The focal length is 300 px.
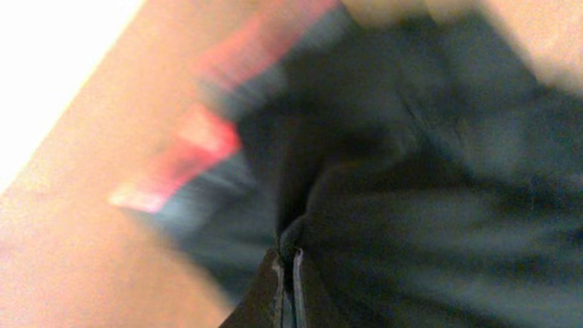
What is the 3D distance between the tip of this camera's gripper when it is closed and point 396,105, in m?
0.179

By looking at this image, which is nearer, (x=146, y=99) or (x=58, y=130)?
(x=146, y=99)

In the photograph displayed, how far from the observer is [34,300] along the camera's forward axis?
1.078 feet

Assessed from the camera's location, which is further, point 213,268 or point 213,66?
point 213,66

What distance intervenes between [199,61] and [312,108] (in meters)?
0.153

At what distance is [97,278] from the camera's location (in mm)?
308

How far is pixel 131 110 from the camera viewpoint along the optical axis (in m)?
0.341

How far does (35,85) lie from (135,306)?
0.290 meters

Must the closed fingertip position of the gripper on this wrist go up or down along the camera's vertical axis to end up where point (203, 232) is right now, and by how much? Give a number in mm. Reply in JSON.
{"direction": "down", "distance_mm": 29}

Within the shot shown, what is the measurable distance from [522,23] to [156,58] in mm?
356

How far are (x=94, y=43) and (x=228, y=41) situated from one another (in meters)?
0.196

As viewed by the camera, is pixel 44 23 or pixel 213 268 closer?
pixel 213 268

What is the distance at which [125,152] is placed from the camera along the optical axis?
1.085ft

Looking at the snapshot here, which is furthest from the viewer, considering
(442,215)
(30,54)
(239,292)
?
(30,54)

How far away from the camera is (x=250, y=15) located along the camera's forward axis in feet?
1.029

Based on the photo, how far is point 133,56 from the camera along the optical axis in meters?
0.359

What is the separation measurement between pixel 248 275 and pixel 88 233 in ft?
0.656

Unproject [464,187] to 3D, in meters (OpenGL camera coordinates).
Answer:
(0.125, -0.018, -0.209)

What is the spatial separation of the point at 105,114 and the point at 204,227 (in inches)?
8.08

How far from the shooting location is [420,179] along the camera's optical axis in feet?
0.714

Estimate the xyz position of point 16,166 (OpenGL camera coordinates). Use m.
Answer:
(-0.360, -0.005, -0.387)

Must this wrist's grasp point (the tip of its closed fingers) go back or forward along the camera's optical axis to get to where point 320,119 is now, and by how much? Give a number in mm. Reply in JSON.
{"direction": "forward", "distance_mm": 152}

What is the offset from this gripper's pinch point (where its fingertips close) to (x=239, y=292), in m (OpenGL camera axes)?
(-0.042, -0.077, -0.158)

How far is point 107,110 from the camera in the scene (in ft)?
1.163

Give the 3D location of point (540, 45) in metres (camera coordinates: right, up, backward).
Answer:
(0.186, 0.087, -0.216)

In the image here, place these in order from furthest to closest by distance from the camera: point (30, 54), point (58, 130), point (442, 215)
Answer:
1. point (58, 130)
2. point (30, 54)
3. point (442, 215)

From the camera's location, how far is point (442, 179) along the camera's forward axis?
0.703 feet
